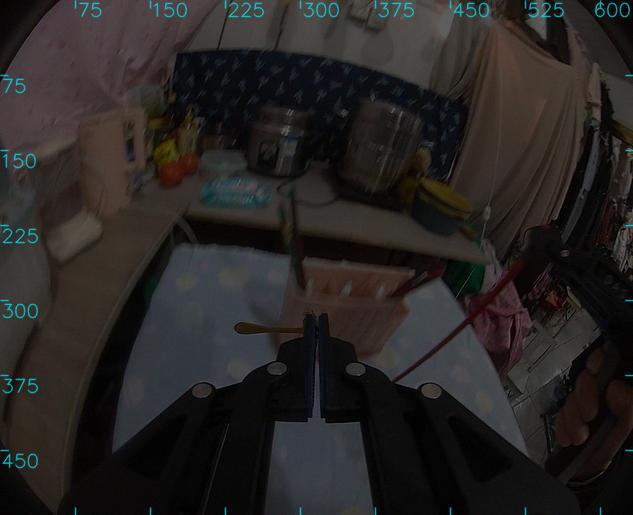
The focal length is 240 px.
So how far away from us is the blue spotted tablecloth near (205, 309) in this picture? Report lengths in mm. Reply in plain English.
The blue spotted tablecloth near (205, 309) lies at roughly 373 mm from the camera.
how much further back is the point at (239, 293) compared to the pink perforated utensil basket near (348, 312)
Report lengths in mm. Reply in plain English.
Along the optical axis, the point at (239, 293) is offset behind the pink perforated utensil basket near (348, 312) by 133 mm.
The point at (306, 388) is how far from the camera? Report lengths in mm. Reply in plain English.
From the look of it, the point at (306, 388) is 72 mm from the camera.
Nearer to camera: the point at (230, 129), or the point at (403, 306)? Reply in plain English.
Depth-wise, of the point at (230, 129) and the point at (403, 306), the nearer is the point at (403, 306).
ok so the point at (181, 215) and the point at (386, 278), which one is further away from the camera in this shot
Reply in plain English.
Checking the point at (181, 215) against the point at (386, 278), the farther from the camera turns out to be the point at (181, 215).
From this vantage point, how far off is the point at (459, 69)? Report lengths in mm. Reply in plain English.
Along the camera's viewing axis, the point at (459, 69) is 797 mm out.
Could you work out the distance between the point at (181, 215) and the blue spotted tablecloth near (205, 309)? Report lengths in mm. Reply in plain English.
Between the point at (181, 215) and the blue spotted tablecloth near (205, 309), the distance is 281 mm.
